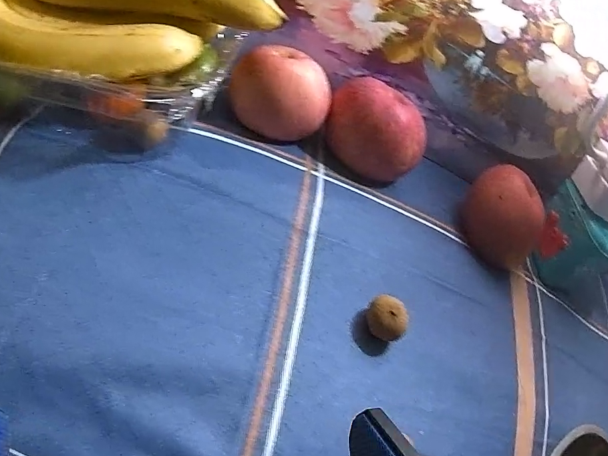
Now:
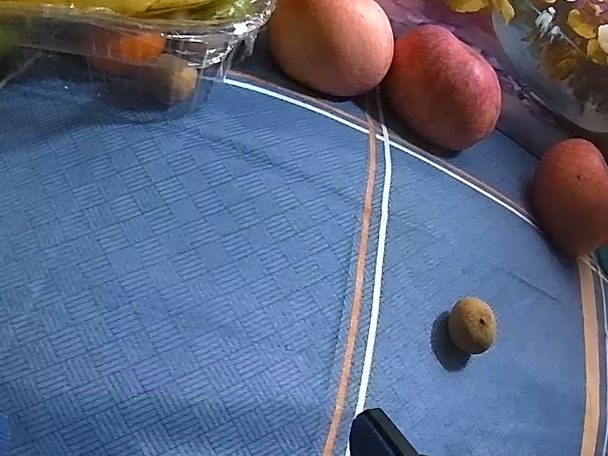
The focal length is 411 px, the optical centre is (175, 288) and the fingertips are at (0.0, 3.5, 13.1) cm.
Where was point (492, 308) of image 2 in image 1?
[404, 304]
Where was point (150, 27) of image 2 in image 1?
[131, 93]
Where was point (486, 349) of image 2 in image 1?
[399, 337]
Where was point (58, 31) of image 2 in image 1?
[63, 90]
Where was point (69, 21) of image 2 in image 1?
[72, 84]
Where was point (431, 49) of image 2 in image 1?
[360, 99]
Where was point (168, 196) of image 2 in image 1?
[141, 217]
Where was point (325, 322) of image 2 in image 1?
[258, 311]
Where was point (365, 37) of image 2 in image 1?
[302, 93]
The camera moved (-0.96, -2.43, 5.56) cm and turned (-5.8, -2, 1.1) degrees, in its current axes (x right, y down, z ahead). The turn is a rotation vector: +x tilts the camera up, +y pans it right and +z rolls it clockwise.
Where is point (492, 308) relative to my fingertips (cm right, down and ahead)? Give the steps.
In image 1: (404, 304)
Lens distortion: too large to triangulate
Depth ≈ 17.1 cm
Right of the camera ≈ 16.9 cm
Down from the camera ≈ 1.1 cm
From the fingertips = (right, down, depth) − fingertips = (16.9, 1.1, 17.1) − (0.0, 3.5, 13.1) = (16.9, -2.4, 4.0) cm
Between the fingers? no
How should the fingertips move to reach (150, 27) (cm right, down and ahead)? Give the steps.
In image 1: (131, 93)
Lens distortion: too large to triangulate
Depth ≈ 13.4 cm
Right of the camera ≈ -1.0 cm
Down from the camera ≈ -10.0 cm
From the fingertips = (right, down, depth) − fingertips = (-1.0, -10.0, 13.4) − (0.0, 3.5, 13.1) = (-1.0, -13.5, 0.3) cm
Between the fingers? no
